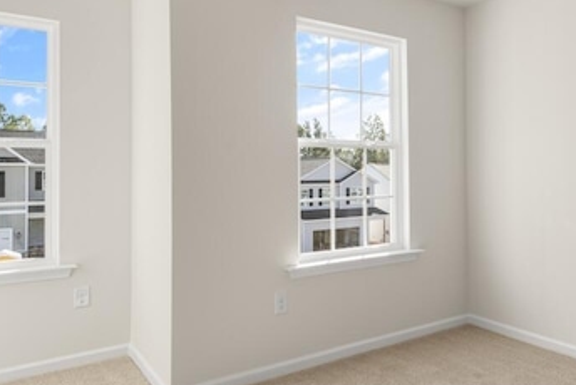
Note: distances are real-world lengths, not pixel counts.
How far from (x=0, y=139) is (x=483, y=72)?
3300 mm

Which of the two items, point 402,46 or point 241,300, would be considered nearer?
point 241,300

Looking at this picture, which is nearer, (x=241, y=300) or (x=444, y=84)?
(x=241, y=300)

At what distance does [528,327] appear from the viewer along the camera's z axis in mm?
3530

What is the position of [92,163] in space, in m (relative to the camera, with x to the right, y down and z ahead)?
(-1.23, -0.20, 3.52)

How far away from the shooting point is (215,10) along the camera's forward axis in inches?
115

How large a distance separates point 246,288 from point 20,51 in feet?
6.65

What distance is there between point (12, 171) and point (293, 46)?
1873 mm

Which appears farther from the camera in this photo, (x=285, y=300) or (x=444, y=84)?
(x=444, y=84)

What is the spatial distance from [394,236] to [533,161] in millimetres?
1137

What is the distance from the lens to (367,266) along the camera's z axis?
138 inches

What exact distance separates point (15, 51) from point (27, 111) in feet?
1.22

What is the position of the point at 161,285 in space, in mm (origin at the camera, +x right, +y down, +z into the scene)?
(-680, 510, 3019)

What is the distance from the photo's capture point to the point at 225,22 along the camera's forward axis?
2.96 metres

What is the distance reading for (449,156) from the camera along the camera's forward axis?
3.92 m

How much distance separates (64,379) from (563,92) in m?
3.59

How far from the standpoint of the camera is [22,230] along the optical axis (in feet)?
11.2

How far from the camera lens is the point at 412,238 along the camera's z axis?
3753mm

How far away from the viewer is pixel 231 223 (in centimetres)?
302

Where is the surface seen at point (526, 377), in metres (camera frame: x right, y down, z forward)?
(1.42, 1.09, 2.95)

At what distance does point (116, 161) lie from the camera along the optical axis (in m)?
3.58
